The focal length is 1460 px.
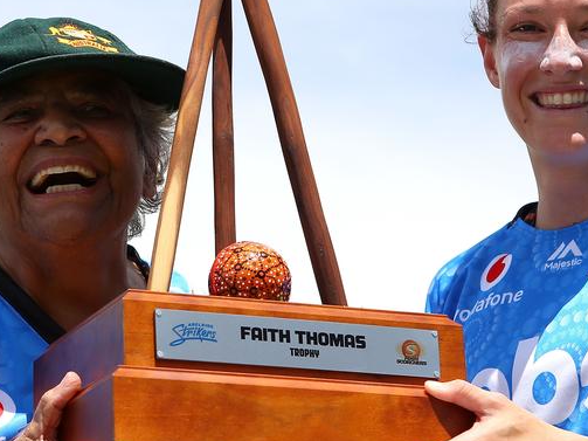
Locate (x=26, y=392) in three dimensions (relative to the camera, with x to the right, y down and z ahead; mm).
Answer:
(-688, 442, 3753)

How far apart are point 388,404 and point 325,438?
175 mm

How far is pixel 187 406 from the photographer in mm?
2990

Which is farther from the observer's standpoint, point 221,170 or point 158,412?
point 221,170

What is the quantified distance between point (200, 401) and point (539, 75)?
1.39m

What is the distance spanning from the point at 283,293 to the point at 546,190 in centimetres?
109

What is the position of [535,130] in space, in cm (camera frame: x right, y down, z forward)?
(64, -24, 390)

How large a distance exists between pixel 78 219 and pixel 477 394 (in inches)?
48.3

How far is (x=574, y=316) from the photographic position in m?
3.71

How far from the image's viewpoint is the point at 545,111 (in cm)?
387

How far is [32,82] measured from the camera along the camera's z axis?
12.7ft

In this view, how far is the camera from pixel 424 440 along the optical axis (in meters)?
3.20

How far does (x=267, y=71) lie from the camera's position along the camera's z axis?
3880 millimetres

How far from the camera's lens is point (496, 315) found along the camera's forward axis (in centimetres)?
398

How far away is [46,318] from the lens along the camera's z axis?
391 centimetres

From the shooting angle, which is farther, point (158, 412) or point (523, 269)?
point (523, 269)

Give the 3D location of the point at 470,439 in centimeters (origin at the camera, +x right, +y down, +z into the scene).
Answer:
(37, 45, 307)

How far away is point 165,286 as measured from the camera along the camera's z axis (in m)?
3.31

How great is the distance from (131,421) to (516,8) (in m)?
1.65

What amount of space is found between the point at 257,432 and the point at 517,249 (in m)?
1.34

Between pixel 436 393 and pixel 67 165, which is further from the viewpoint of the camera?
pixel 67 165
